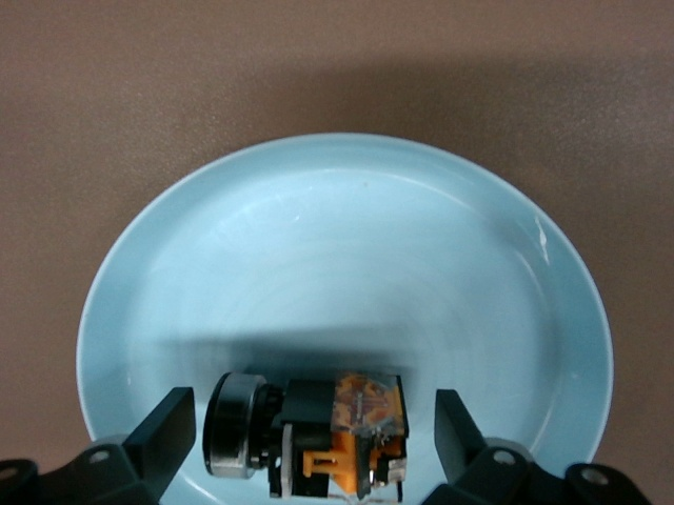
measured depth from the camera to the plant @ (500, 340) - Can't see any plant.
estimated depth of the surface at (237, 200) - 13 centimeters.
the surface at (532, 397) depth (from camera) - 15 centimeters.
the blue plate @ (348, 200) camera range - 14 centimeters.
